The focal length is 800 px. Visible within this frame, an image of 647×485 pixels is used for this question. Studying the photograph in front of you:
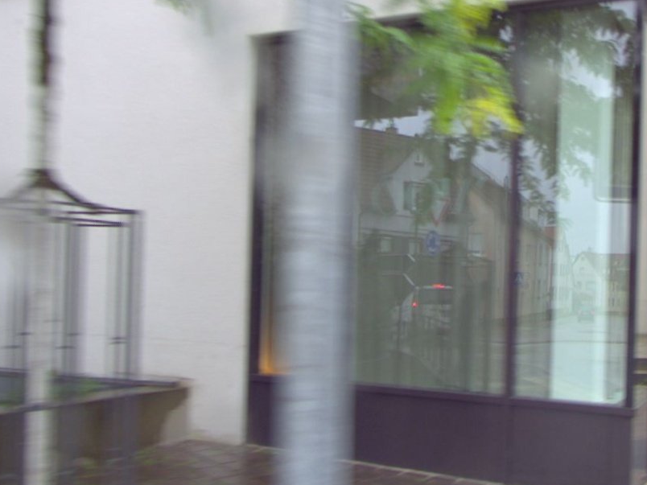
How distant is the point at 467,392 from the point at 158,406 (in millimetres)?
2479

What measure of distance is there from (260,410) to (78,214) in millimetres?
2545

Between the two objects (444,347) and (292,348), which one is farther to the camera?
(292,348)

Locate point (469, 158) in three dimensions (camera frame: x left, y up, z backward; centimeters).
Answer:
(-113, 62, -610)

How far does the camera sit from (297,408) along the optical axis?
6328 mm

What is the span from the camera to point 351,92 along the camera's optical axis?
77.5 inches

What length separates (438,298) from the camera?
619cm

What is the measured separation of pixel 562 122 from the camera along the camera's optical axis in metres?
5.63

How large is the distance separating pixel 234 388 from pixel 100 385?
45.6 inches

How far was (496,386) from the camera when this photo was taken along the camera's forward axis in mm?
5866

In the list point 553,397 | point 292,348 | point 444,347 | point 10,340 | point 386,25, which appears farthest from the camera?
point 292,348

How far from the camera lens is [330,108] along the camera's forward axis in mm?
1951

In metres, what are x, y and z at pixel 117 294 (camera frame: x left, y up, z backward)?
(1.80, -0.45, -7.28)

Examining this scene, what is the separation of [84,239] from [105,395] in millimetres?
1379

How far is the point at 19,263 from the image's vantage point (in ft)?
12.0

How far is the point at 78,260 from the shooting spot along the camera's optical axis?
755 cm

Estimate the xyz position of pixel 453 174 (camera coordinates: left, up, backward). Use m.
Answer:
(-1.03, 0.51, -6.21)

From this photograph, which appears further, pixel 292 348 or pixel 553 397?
pixel 292 348

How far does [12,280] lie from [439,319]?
3.37 metres

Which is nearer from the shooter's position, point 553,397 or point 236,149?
point 553,397

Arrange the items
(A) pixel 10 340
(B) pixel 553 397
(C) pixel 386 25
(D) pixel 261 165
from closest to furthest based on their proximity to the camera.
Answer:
(C) pixel 386 25
(A) pixel 10 340
(B) pixel 553 397
(D) pixel 261 165

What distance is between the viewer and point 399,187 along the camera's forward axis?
20.5ft

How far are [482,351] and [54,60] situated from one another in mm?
3559
